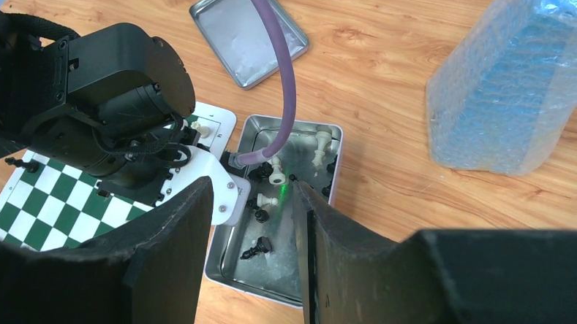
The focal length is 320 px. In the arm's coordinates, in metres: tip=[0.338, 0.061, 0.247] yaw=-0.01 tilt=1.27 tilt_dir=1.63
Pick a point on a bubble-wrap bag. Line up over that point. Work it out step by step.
Bubble-wrap bag: at (502, 85)
Where the gripper would land: (305, 237)
Gap right in the picture ~ 0.164 m
Gap up in the picture ~ 0.088 m
Picture right, in the arm's axes = (cos(yaw), sin(yaw)) = (cos(-0.01), sin(-0.01)) = (1.000, -0.010)
Picture up, in the arm's axes = (-sin(yaw), cos(yaw)) = (0.010, 1.000)
Move = gap right * picture right + gap up * picture up = 0.164 * (1.000, -0.010) + 0.088 * (0.010, 1.000) = (0.165, 0.086) m
Goal = tip + move = (0.338, 0.061) + (0.165, 0.086) = (0.503, 0.147) m
Distance to move = sqrt(0.165**2 + 0.086**2) = 0.186 m
Lined up to begin with (within 0.02 m)? 0.186 >= 0.02, so no
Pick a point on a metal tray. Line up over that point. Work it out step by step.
Metal tray: at (224, 14)
Where the gripper would land: (305, 237)
Gap right in the picture ~ -0.110 m
Gap up in the picture ~ 0.347 m
Picture right, in the arm's axes = (cos(yaw), sin(yaw)) = (cos(-0.01), sin(-0.01)) = (1.000, -0.010)
Picture up, in the arm's axes = (-sin(yaw), cos(yaw)) = (0.010, 1.000)
Move = gap right * picture right + gap up * picture up = -0.110 * (1.000, -0.010) + 0.347 * (0.010, 1.000) = (-0.107, 0.348) m
Goal = tip + move = (0.338, 0.061) + (-0.107, 0.348) = (0.231, 0.409) m
Distance to move = sqrt((-0.107)**2 + 0.348**2) = 0.364 m
Lined up to begin with (within 0.02 m)? 0.364 >= 0.02, so no
